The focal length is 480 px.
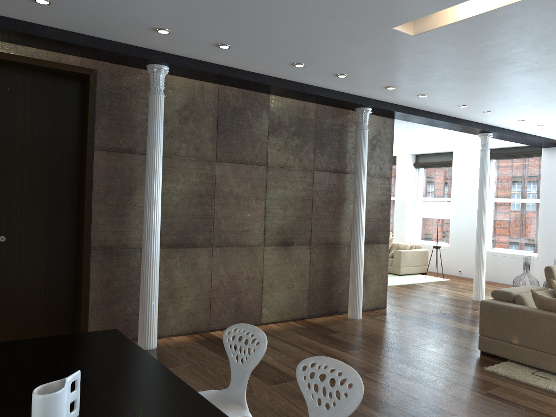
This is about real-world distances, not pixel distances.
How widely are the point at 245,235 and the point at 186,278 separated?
35.3 inches

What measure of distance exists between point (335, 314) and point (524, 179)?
6.24 meters

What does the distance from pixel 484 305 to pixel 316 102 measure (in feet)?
10.5

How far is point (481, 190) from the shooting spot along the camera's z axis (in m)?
8.29

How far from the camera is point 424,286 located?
9681mm

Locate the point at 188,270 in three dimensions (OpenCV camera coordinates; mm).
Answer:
(-1020, 700, 5467)

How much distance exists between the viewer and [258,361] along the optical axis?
99.9 inches

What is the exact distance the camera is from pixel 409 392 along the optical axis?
13.2 feet

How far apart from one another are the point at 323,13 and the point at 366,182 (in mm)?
3306

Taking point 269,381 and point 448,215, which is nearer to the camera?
point 269,381

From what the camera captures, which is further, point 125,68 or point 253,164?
point 253,164

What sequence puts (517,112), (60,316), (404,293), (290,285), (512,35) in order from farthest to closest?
(404,293) → (517,112) → (290,285) → (60,316) → (512,35)

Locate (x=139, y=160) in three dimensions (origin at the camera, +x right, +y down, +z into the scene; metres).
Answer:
(-1.47, -0.51, 5.11)

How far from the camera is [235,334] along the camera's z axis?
9.07 ft

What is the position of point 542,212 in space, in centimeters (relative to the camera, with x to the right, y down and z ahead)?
(537, 7, 979)

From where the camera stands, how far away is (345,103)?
6.33 m

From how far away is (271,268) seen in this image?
20.1ft

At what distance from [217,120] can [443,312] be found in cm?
444

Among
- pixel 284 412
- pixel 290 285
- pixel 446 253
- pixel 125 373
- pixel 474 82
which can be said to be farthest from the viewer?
pixel 446 253

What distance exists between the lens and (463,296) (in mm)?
8737

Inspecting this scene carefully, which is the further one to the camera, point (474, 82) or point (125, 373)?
point (474, 82)

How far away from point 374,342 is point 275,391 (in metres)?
1.92

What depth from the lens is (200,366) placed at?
14.7 ft
